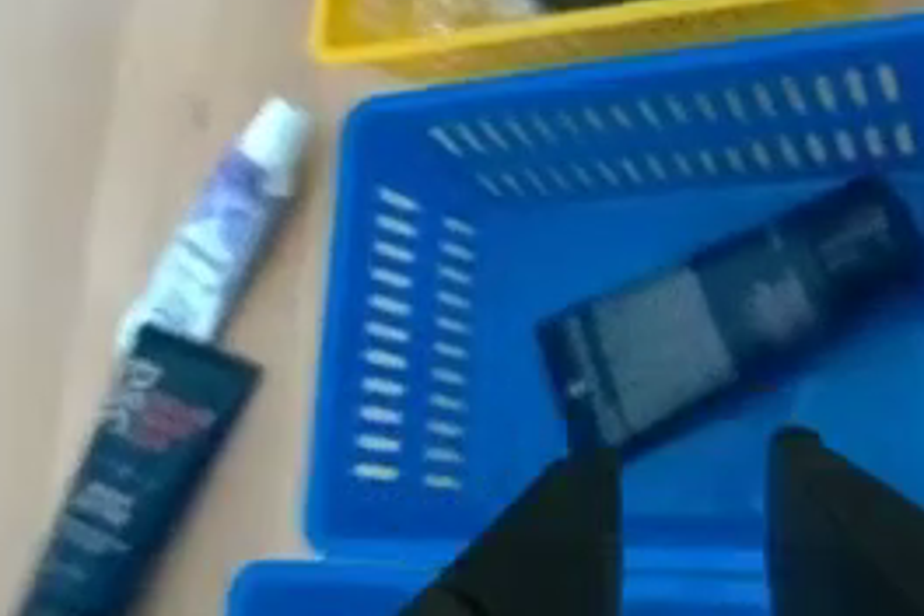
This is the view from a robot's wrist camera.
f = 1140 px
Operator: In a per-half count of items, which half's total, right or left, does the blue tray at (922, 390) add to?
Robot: right
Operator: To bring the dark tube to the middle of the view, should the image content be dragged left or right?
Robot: left
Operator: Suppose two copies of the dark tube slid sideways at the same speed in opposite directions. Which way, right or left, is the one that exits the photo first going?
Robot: right
